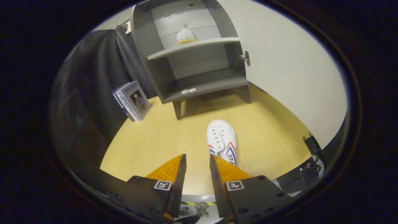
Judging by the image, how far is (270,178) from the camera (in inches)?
6.60

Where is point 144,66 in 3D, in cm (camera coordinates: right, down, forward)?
(-18.7, -18.7, 26.1)

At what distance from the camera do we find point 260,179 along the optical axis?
6.3 centimetres

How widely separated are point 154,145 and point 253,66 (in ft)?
1.600

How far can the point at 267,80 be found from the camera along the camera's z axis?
0.210 meters

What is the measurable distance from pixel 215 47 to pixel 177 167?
2.160 ft

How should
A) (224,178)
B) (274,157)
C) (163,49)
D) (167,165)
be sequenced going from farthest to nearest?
(163,49) → (274,157) → (167,165) → (224,178)

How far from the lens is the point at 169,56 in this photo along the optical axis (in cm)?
47.9

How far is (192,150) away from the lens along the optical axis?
12.44 inches

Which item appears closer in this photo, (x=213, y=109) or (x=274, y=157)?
(x=274, y=157)

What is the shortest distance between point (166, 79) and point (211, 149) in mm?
389

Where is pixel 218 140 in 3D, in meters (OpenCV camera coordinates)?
(0.044, 0.071, 0.250)

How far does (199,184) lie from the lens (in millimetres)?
218

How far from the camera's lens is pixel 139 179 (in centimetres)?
6.1

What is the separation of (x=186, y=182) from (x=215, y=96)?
0.473 meters

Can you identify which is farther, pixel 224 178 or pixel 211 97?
pixel 211 97

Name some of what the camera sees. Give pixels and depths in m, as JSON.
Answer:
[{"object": "white shoe", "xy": [221, 140], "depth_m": 0.247}, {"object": "cabinet", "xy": [192, 56], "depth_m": 0.503}, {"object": "pale wooden table", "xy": [148, 146], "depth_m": 0.373}, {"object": "small white scrap", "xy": [188, 91], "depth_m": 0.390}]

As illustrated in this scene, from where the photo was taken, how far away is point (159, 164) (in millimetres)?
293
